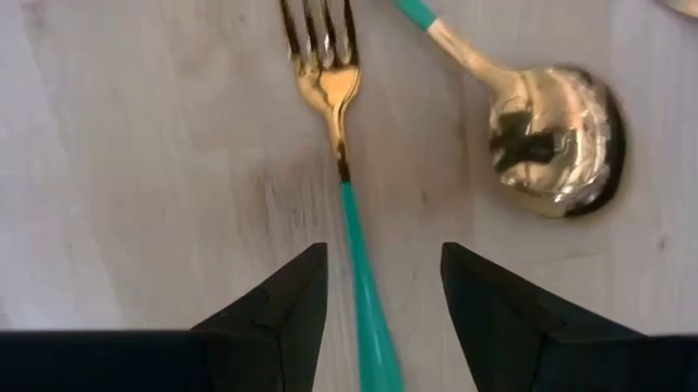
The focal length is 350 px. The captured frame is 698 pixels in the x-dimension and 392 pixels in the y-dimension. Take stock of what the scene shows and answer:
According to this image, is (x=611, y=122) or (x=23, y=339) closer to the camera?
(x=23, y=339)

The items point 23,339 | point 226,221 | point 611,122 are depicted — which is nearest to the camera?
point 23,339

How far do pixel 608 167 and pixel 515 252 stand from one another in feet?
0.13

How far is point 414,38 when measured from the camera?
0.11 metres

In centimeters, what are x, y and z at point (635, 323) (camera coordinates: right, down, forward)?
(10.6, 4.7, 13.0)

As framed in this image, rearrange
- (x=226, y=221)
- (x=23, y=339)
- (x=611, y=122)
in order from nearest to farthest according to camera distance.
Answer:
1. (x=23, y=339)
2. (x=611, y=122)
3. (x=226, y=221)

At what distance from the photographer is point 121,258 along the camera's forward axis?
133mm

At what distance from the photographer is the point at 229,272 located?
13.2 cm

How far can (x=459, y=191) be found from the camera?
0.12m

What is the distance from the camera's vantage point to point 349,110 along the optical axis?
0.12 metres

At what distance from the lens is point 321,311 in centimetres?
9.5

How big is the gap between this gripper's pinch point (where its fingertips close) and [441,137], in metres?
0.04

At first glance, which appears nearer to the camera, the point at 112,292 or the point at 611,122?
the point at 611,122

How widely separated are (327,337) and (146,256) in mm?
75

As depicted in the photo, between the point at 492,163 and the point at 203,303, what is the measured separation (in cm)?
11.7

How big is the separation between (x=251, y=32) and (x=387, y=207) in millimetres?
73

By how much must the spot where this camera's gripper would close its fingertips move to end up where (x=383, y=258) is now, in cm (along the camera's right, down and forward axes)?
(0.2, 0.4, 1.9)

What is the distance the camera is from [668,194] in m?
0.12

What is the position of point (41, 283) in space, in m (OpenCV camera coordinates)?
(-0.120, 0.033, 0.136)

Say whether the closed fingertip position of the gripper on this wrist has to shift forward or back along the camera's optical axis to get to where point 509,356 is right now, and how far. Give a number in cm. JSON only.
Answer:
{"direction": "back", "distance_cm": 4.1}

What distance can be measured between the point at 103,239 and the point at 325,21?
113mm

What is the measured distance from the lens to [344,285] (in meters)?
0.13

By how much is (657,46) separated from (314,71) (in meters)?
0.11

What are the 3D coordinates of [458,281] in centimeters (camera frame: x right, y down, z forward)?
(2.8, 2.2, 9.1)

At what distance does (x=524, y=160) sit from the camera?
0.11 m

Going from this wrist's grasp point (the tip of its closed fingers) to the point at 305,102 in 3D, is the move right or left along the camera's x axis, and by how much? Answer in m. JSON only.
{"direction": "left", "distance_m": 0.025}
